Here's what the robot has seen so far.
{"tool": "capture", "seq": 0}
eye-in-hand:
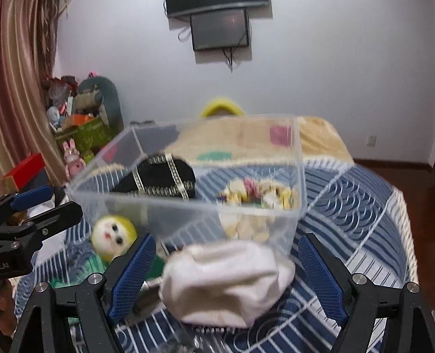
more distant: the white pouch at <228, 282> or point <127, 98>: point <127, 98>
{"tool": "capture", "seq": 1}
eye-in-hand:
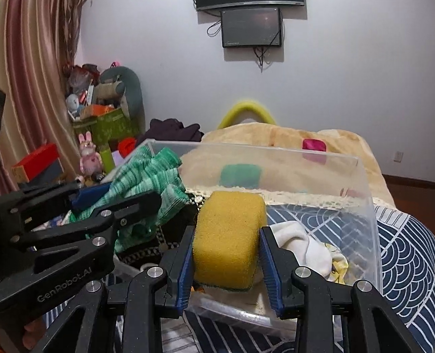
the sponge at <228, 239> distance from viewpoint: 10.1 centimeters
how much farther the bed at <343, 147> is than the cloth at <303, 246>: 48.7 centimeters
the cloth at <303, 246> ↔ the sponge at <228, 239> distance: 7.3 centimeters
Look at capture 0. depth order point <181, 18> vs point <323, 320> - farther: point <181, 18>
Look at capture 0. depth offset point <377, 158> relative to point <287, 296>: 132.9 centimeters
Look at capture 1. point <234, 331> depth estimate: 13.3 centimeters
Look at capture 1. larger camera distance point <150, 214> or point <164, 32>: point <164, 32>
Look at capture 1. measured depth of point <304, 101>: 130.6 centimeters
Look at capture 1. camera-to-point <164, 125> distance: 88.9 centimeters
